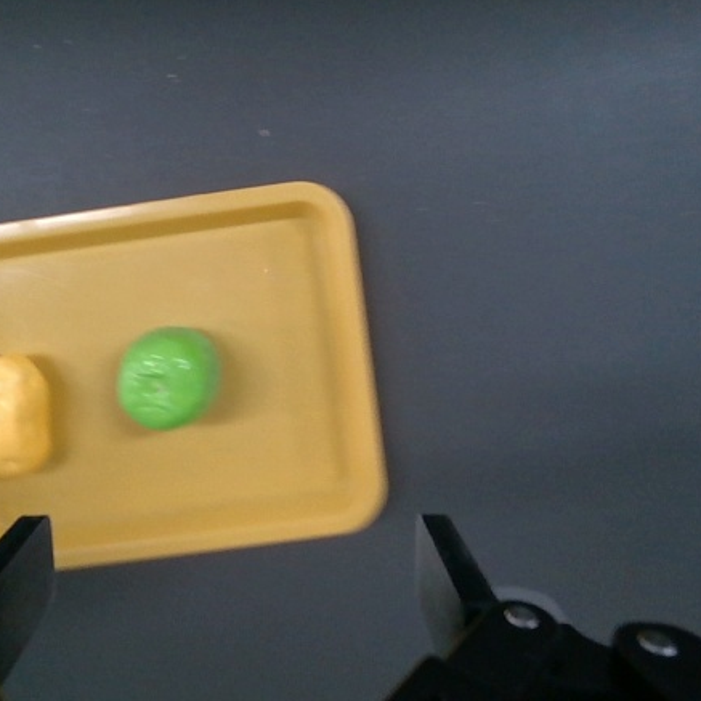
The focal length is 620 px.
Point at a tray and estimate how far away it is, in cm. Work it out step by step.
Location: (294, 252)
Edge pixels: (122, 207), (170, 555)
Span in the image = √((170 − 122)² + (555 − 207)²) = 351 px
Physical span ≈ 26.9 cm
Depth = focal length × physical span ÷ span in the image = 620 × 26.9 ÷ 351 = 47.5 cm
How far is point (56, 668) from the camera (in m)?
0.51
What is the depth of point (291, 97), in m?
0.47
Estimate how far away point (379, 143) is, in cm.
47.3
